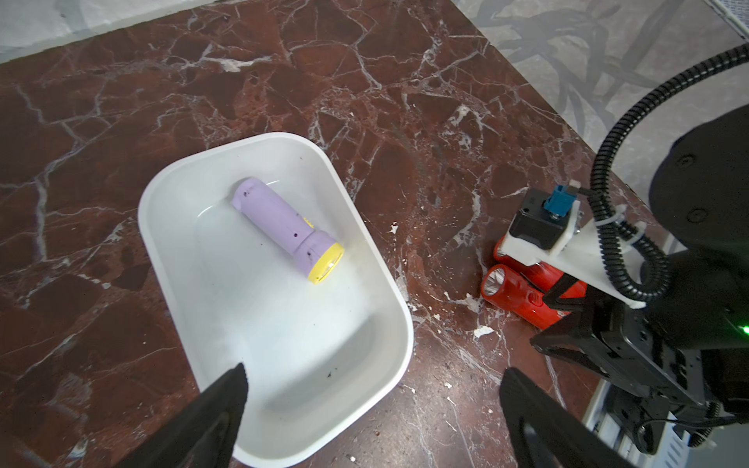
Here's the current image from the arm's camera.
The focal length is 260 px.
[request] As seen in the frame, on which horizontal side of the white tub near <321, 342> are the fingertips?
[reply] Right
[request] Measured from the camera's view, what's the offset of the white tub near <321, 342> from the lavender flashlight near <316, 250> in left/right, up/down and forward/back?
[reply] Right: 0.1 cm; down: 8.9 cm; forward: 1.8 cm
